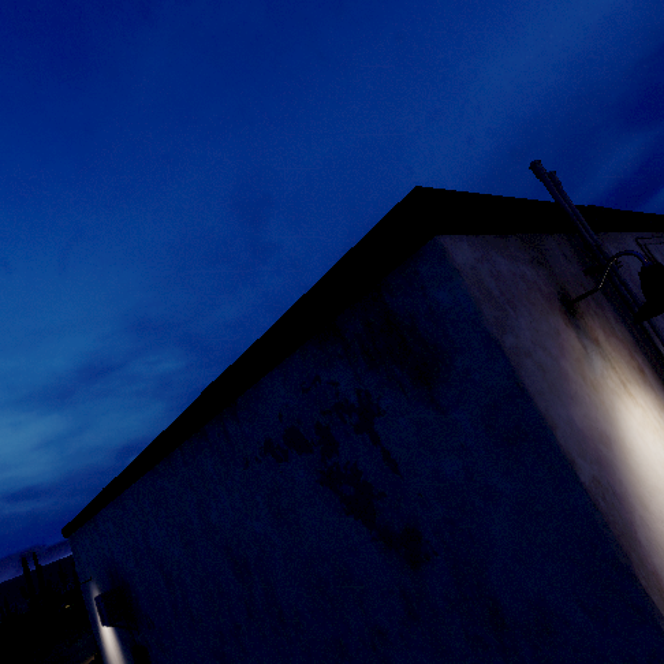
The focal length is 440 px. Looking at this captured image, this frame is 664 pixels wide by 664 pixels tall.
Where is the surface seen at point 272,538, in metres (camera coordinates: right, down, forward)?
(-0.57, 1.98, 4.14)

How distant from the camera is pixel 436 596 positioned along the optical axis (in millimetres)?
2831

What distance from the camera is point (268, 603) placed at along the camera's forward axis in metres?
4.38

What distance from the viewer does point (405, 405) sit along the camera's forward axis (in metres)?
2.77

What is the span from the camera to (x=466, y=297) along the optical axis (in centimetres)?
236

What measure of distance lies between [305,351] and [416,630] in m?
2.08

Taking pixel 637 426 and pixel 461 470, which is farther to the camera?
pixel 637 426

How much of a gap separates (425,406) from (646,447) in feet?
4.56

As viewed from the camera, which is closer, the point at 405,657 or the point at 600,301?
the point at 405,657

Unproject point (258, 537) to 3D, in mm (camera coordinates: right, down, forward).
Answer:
(-730, 2050, 4314)

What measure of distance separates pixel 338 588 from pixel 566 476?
2241 millimetres

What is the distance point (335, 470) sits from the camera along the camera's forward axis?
3.34m

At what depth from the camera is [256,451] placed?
4.10 m

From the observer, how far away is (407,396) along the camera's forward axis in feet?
9.00

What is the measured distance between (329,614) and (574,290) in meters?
3.26

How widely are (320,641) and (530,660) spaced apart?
2064mm

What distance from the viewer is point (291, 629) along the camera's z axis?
13.6 feet

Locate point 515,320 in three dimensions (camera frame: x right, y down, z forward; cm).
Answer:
(104, -6, 252)

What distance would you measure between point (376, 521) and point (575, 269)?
2.50m

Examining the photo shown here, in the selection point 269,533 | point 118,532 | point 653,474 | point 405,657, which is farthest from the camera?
point 118,532

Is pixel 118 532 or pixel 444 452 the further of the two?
pixel 118 532

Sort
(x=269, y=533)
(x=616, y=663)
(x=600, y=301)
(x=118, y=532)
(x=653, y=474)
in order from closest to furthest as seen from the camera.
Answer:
(x=616, y=663), (x=653, y=474), (x=600, y=301), (x=269, y=533), (x=118, y=532)

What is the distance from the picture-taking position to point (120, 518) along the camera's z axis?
25.2 ft
